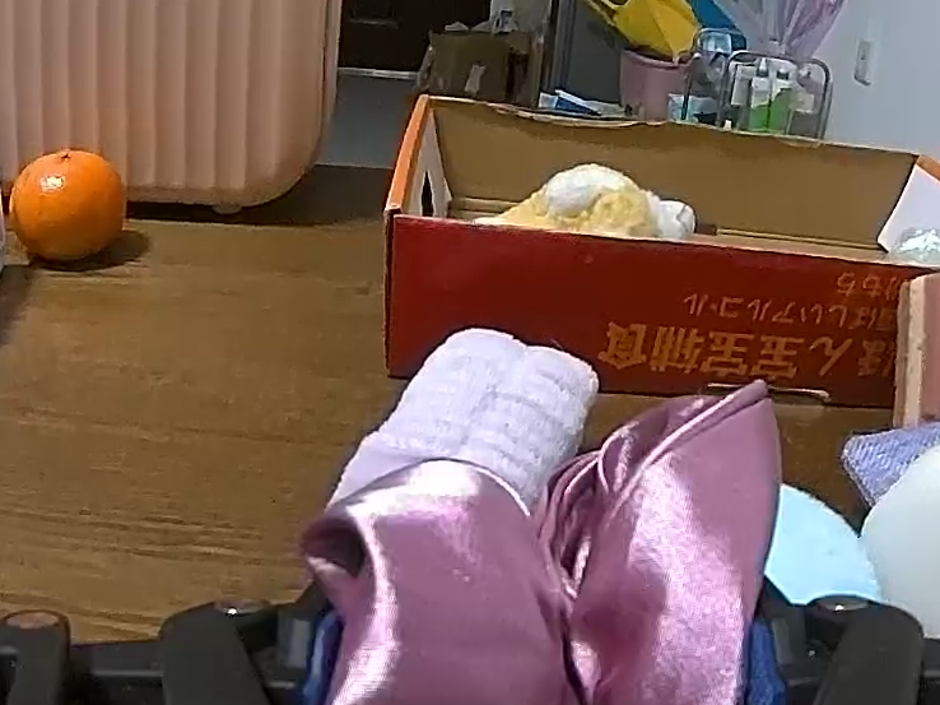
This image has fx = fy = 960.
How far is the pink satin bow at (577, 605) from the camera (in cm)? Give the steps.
Actual size ≈ 5.1 cm
Edge pixels: (333, 603), (753, 608)
Apparent size = sqrt((753 - 333)^2 + (608 - 603)^2) = 420 px
Depth = focal length * actual size / apparent size = 960 * 5.1 / 420 = 11.7 cm
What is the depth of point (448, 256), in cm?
35.9
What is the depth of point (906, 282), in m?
0.365
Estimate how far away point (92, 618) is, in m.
0.238
